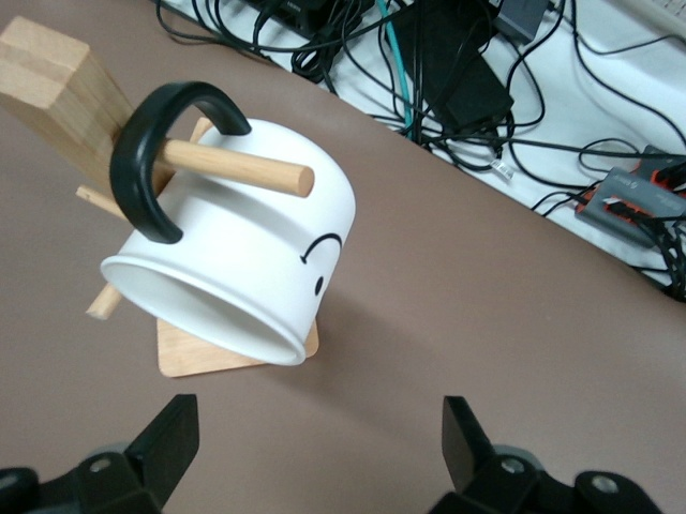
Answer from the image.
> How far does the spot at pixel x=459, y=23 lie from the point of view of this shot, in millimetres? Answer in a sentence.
From the viewpoint of this photo, the spot at pixel x=459, y=23 is 531 millimetres away.
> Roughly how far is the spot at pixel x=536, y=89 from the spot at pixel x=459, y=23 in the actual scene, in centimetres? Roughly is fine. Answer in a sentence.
The spot at pixel x=536, y=89 and the spot at pixel x=459, y=23 sit about 14 centimetres from each other.
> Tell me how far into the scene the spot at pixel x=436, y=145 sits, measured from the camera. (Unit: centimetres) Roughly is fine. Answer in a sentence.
Measured from the camera, the spot at pixel x=436, y=145 is 52 centimetres away.
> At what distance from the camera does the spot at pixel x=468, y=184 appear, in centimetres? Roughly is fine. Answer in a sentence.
The range from the camera to the spot at pixel x=468, y=184 is 50 centimetres.
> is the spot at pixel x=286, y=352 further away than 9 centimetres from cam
yes
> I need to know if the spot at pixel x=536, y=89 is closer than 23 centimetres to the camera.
no
